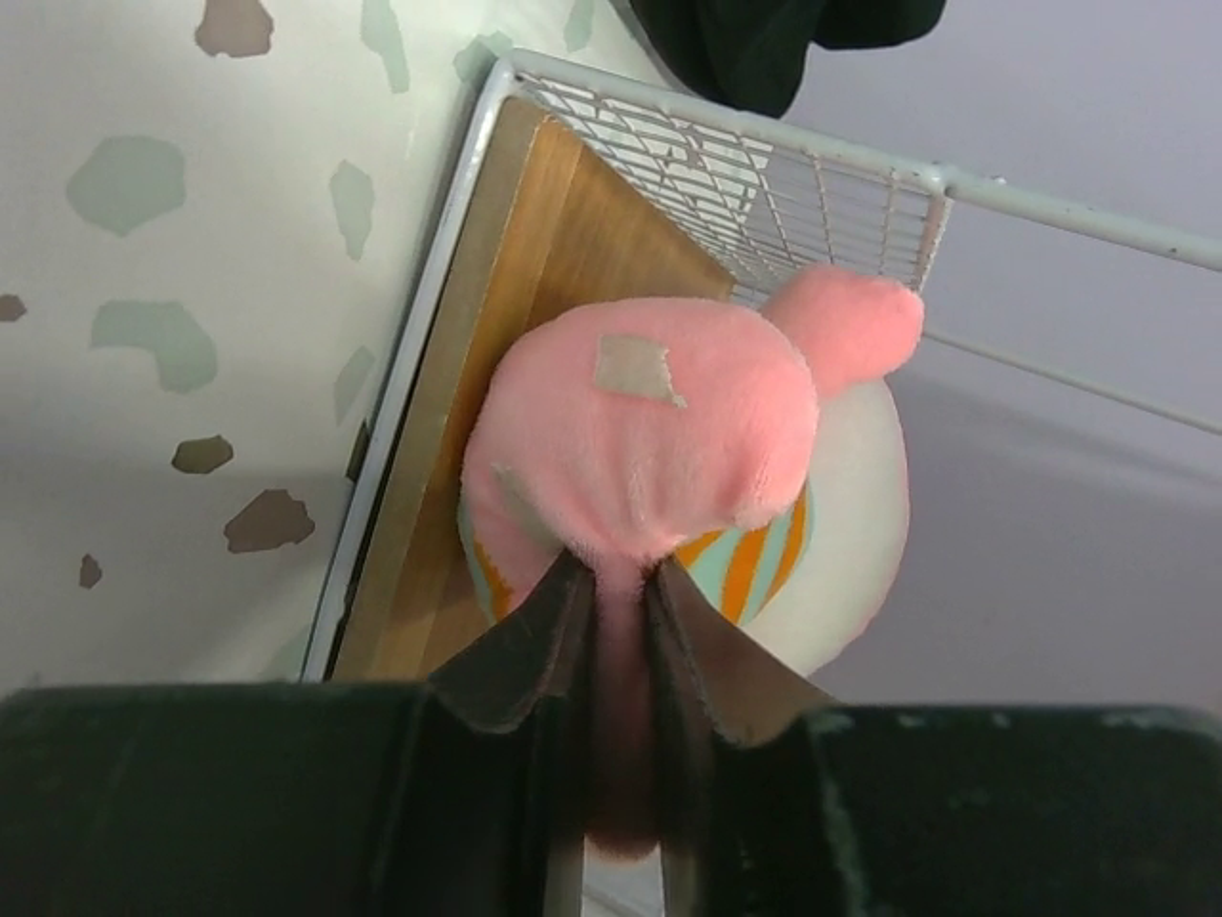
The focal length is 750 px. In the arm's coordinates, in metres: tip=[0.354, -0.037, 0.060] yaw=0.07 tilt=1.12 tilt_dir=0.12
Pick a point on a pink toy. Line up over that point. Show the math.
Pink toy: at (646, 425)
Going straight down, the gripper lands at: (464, 499)
Offset right in the picture ≈ 0.004 m
Offset up in the picture ≈ 0.035 m
Picture right, in the arm's axes = (cos(yaw), sin(yaw)) = (cos(0.07), sin(0.07)) = (0.998, 0.070)
Picture up, in the arm's axes = (-sin(yaw), cos(yaw)) = (-0.070, 0.998)
Move = offset right * picture right + offset up * picture up = 0.004 * (0.998, 0.070) + 0.035 * (-0.070, 0.998) = (0.002, 0.035) m
Goal = tip + move = (0.354, -0.037) + (0.002, 0.035) = (0.356, -0.002) m
Distance to move = sqrt(0.002^2 + 0.035^2) = 0.035 m
Already lined up (within 0.02 m)? 0.035 >= 0.02, so no
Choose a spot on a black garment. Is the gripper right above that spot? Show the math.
Black garment: at (736, 52)
Going straight down, the gripper lands at: (464, 499)
Offset right in the picture ≈ 0.110 m
Offset up in the picture ≈ 0.056 m
Picture right, in the arm's axes = (cos(yaw), sin(yaw)) = (cos(0.07), sin(0.07)) = (0.998, 0.070)
Picture up, in the arm's axes = (-sin(yaw), cos(yaw)) = (-0.070, 0.998)
Move = offset right * picture right + offset up * picture up = 0.110 * (0.998, 0.070) + 0.056 * (-0.070, 0.998) = (0.106, 0.064) m
Goal = tip + move = (0.354, -0.037) + (0.106, 0.064) = (0.460, 0.027) m
Distance to move = sqrt(0.106^2 + 0.064^2) = 0.124 m
Lined up (within 0.02 m)? 0.124 >= 0.02, so no
